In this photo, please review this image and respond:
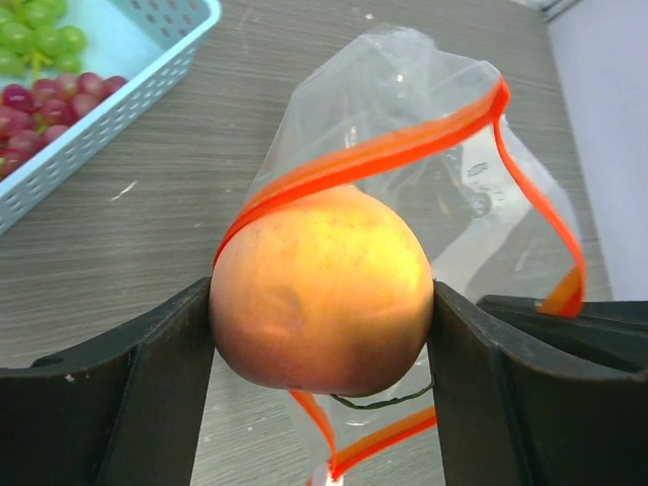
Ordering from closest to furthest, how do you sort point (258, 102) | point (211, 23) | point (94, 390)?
point (94, 390) < point (211, 23) < point (258, 102)

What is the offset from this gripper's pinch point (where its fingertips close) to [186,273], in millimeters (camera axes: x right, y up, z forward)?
(-109, -7, 171)

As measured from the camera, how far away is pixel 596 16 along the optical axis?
0.659 meters

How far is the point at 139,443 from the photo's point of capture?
3.24 inches

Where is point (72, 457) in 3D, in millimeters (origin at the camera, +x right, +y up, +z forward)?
(-41, -35, 64)

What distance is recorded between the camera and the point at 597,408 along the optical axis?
0.171ft

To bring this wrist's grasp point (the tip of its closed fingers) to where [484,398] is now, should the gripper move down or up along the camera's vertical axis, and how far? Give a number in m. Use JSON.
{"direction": "down", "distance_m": 0.017}

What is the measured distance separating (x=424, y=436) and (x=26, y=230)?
1.283 feet

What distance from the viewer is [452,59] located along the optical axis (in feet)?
1.691

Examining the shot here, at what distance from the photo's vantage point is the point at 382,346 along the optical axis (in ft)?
0.356

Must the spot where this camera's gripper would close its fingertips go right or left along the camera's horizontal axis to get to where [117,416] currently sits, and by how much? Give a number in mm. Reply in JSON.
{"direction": "left", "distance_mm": 37}

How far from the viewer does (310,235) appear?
11.4 centimetres

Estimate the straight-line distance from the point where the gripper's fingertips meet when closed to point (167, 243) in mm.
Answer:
210

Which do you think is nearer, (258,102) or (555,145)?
(258,102)

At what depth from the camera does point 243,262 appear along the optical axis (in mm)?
114

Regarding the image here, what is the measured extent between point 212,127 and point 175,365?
0.966ft

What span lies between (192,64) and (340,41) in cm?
17.8

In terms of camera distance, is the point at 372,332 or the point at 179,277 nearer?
the point at 372,332

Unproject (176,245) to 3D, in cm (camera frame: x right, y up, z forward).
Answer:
(-12.0, -0.1, 32.1)

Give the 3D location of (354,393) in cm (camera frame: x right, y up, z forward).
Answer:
(0.9, -4.2, 11.1)

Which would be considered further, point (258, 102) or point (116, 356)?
point (258, 102)

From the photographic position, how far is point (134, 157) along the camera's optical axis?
12.54 inches

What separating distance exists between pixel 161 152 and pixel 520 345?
1.042ft

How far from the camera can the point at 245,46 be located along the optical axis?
0.388m

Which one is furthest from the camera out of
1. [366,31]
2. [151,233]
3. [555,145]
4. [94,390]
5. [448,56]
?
[555,145]

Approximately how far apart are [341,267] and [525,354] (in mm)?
49

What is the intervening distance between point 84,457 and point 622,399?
82 millimetres
